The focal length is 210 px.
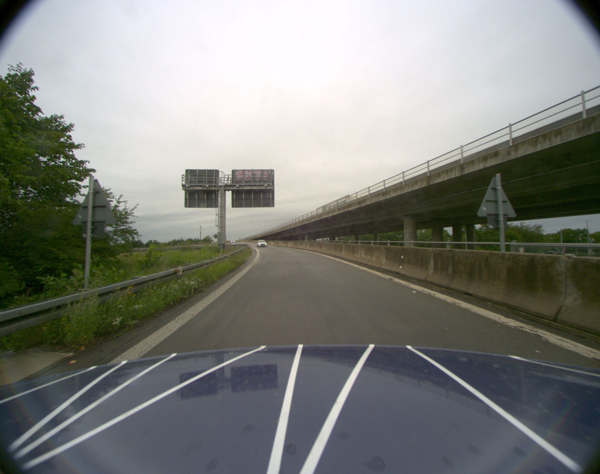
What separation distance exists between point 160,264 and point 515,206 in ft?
90.1

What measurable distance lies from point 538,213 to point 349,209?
66.6ft

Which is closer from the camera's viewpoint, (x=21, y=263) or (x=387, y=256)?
(x=21, y=263)

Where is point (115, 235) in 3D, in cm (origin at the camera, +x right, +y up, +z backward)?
(-589, 12, -669)

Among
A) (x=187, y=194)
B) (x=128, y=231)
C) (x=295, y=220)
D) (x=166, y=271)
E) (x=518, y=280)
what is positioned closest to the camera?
(x=518, y=280)

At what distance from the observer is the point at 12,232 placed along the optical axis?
4796mm

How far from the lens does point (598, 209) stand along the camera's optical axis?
1924 centimetres

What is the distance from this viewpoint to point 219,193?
2162 cm

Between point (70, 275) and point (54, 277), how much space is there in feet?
1.12

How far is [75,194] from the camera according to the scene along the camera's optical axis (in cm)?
823

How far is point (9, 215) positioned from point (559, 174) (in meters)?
19.7

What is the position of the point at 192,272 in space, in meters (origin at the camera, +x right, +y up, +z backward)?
(-3.97, -1.20, -7.71)

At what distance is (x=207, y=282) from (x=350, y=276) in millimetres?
5741

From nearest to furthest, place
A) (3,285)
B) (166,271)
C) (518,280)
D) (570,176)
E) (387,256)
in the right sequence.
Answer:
1. (518,280)
2. (3,285)
3. (387,256)
4. (166,271)
5. (570,176)

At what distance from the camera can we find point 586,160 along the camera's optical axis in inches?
390

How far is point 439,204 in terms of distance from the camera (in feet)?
58.0

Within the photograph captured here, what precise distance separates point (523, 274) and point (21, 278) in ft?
34.6

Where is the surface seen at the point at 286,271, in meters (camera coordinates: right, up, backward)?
(-0.73, -1.66, -10.79)

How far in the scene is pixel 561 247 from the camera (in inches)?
2788

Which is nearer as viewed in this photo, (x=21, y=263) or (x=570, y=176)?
(x=21, y=263)

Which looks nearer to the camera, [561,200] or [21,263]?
[21,263]

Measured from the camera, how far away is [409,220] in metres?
21.4

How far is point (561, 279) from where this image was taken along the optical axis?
3.25 metres
